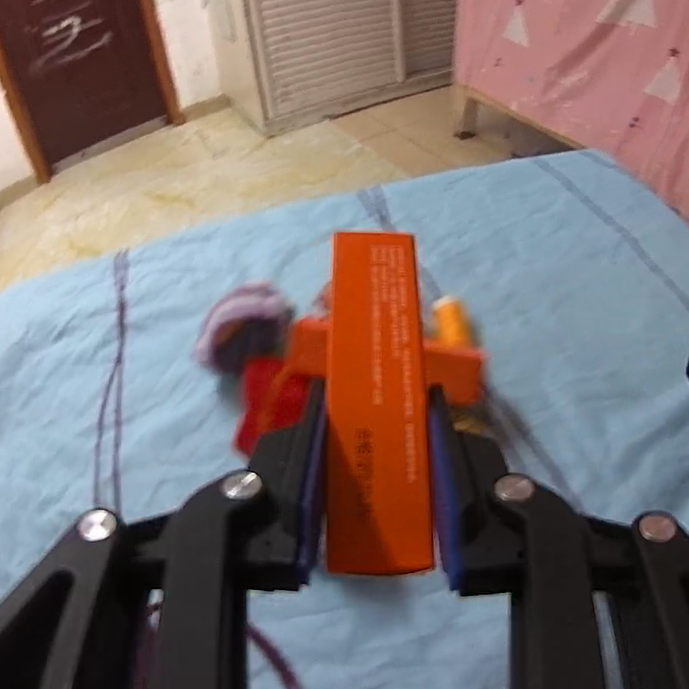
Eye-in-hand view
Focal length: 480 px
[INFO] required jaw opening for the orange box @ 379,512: 2.3 centimeters
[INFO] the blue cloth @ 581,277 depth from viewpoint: 30.4 centimeters
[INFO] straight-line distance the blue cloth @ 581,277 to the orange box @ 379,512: 25.8 centimeters
